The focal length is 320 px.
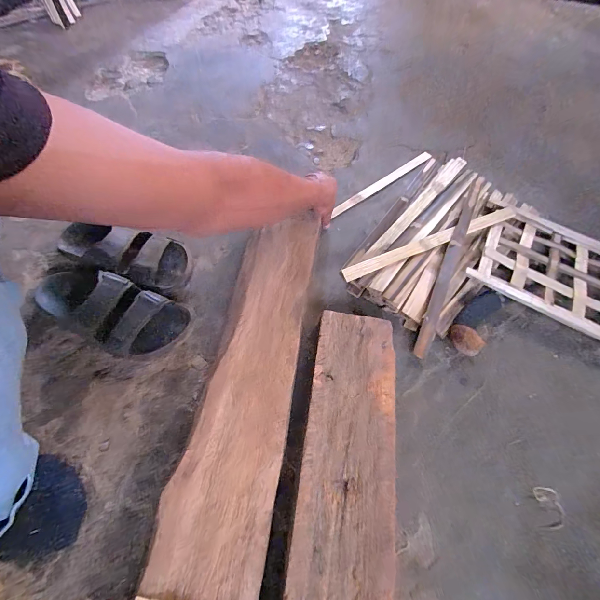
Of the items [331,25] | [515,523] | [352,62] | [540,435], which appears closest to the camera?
[515,523]

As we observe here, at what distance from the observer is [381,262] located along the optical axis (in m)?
0.540

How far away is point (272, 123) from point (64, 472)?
0.797 metres

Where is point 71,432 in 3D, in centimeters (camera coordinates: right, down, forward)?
(-30.5, 17.7, 43.0)

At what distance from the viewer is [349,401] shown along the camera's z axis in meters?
0.422

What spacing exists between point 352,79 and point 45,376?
3.245 ft

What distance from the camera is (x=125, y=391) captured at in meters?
0.462

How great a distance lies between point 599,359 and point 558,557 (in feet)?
0.967

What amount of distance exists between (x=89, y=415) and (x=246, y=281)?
0.283 metres

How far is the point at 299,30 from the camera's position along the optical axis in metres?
1.048

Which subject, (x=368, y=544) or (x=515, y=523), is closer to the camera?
(x=368, y=544)

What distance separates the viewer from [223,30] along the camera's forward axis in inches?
39.63

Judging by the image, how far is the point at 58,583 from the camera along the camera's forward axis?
353mm

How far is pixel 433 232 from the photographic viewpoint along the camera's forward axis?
58.8 cm

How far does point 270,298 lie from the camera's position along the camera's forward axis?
47.4 cm

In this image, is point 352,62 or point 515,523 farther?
point 352,62

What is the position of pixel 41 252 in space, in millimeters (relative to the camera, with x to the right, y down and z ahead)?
(-449, -82, 559)

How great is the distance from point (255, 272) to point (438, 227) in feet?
1.142

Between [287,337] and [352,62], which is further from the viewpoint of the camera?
[352,62]

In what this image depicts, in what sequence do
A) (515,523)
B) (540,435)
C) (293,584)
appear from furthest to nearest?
(540,435)
(515,523)
(293,584)

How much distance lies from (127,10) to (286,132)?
0.828 m

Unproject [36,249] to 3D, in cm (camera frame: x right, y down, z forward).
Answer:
(-45.9, -8.8, 56.2)

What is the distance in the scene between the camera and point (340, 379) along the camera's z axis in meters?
0.436
